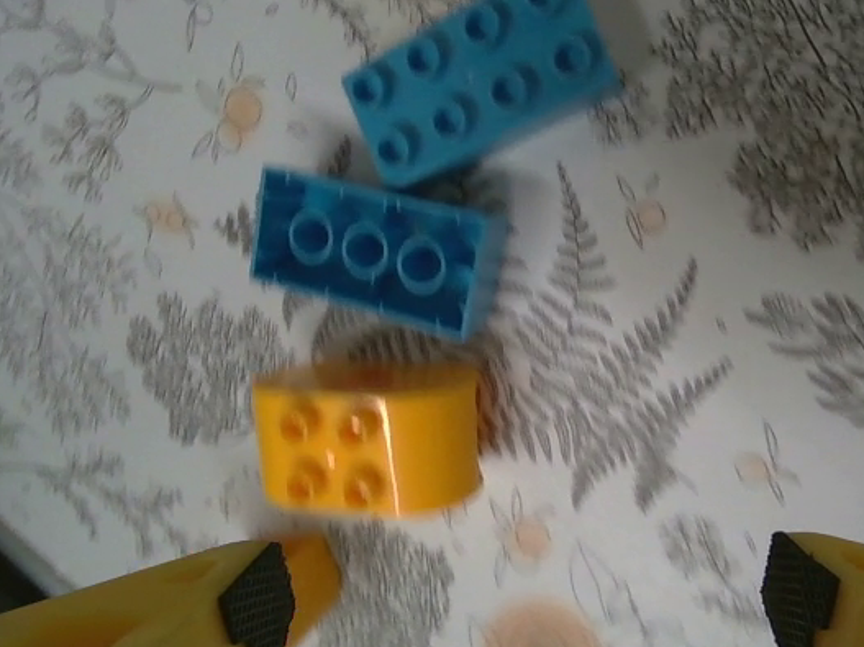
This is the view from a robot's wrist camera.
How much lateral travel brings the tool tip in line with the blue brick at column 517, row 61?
0.1 centimeters left
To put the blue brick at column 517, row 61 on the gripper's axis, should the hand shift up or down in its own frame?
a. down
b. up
b
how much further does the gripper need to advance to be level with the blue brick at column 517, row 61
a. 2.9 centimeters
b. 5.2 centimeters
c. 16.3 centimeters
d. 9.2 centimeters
d
